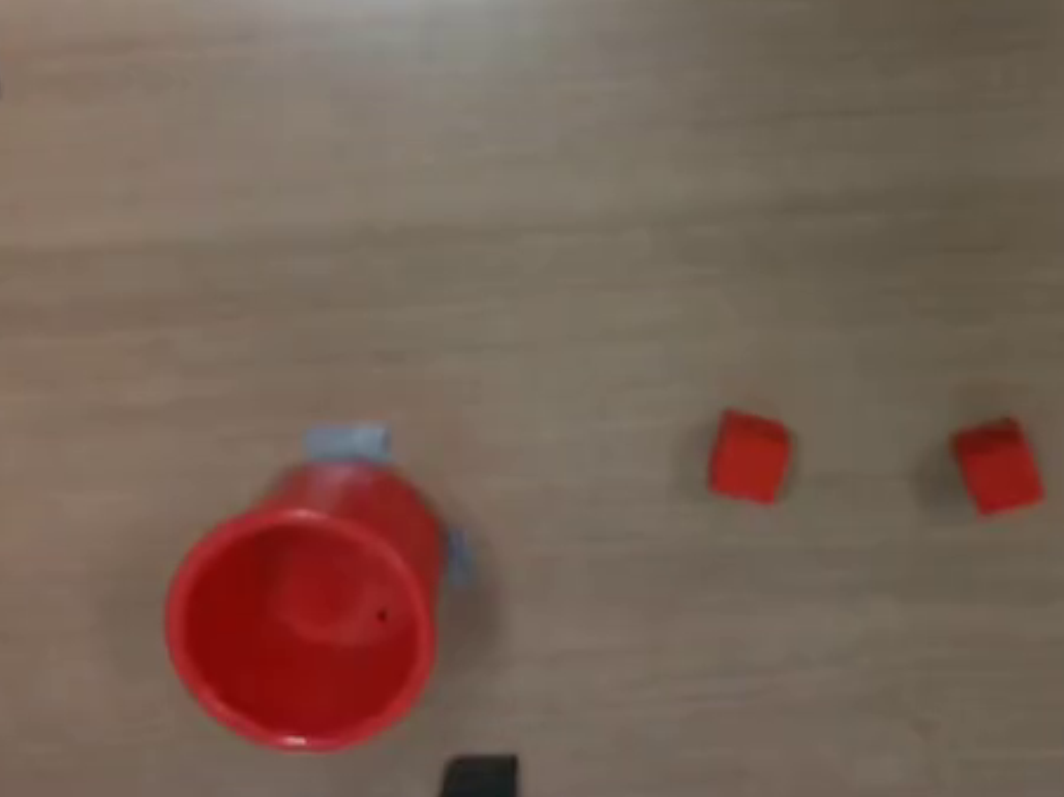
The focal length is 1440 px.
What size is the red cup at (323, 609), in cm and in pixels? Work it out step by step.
Actual span ~ 10.4 cm
Edge pixels: (204, 704), (435, 522)
Apparent span = sqrt((435 - 204)**2 + (704 - 522)**2) = 294 px
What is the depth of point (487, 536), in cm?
58.0
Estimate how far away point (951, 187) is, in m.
0.538
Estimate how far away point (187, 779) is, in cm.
61.3
